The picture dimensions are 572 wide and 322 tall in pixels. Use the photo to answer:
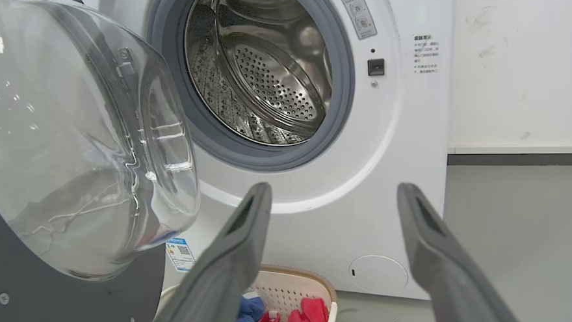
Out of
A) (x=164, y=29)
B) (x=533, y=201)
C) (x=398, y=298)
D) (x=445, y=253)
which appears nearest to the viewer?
(x=445, y=253)

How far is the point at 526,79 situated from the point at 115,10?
39.35 inches

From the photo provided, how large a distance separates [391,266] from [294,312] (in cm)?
19.9

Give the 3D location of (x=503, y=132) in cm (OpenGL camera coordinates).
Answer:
(68.0, 9.2, -93.6)

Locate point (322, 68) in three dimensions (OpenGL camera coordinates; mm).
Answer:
(93, 241, -845)

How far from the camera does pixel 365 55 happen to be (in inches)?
17.14

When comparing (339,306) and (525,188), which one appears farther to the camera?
(525,188)

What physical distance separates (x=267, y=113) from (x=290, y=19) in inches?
10.16

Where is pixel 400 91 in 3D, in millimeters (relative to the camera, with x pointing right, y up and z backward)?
(155, 95, -427)

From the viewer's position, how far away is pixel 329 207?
0.556m

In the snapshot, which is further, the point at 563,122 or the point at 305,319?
the point at 563,122

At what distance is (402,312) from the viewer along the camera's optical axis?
616 millimetres

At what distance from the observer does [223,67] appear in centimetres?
90.3

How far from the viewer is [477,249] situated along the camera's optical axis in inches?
27.98

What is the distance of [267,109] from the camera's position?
0.939m

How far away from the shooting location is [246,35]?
2.861ft

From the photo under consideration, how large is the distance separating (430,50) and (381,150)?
0.156m

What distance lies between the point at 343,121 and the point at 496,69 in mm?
669

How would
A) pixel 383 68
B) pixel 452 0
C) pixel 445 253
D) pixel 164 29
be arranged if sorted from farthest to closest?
pixel 164 29, pixel 383 68, pixel 452 0, pixel 445 253

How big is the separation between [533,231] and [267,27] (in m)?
0.843

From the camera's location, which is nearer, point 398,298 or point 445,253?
point 445,253

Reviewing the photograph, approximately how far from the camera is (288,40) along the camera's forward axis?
33.16 inches

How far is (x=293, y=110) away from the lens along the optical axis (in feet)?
3.031
